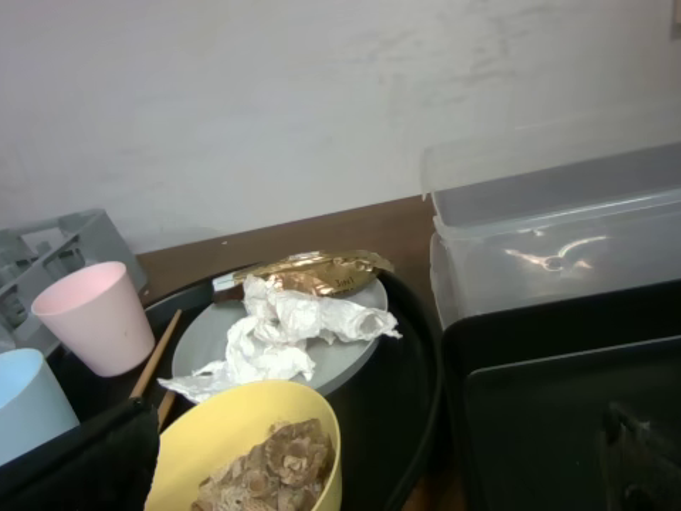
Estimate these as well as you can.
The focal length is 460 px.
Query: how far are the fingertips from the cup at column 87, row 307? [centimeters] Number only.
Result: 36.2
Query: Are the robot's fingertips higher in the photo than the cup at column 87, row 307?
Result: nope
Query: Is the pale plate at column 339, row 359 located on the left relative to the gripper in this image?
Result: yep
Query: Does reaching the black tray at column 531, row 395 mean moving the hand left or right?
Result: right
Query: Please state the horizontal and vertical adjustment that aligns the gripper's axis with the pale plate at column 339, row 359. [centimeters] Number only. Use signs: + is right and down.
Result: [-2.9, 15.5]
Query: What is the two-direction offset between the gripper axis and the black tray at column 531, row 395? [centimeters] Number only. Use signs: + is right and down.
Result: [10.0, 13.6]
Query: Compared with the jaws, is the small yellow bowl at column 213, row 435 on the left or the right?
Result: left
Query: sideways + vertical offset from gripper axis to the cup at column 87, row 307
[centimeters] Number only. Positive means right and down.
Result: [-23.5, 12.2]
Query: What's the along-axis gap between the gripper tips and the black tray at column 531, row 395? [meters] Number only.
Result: 0.162
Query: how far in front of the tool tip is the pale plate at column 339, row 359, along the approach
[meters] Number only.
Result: 0.223
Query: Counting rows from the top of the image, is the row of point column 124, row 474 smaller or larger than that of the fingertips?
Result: larger
